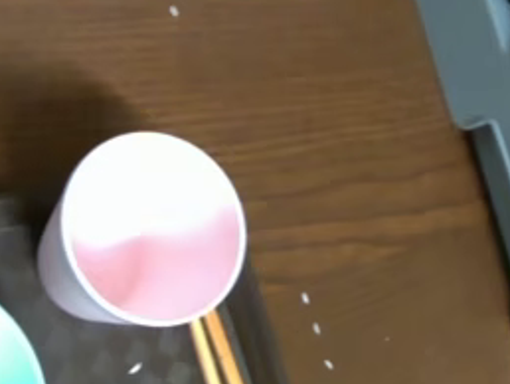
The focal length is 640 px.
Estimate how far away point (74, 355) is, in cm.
30.5
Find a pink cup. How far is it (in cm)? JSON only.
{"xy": [141, 246], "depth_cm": 32.2}
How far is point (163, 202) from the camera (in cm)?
29.8
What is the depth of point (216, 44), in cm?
39.0
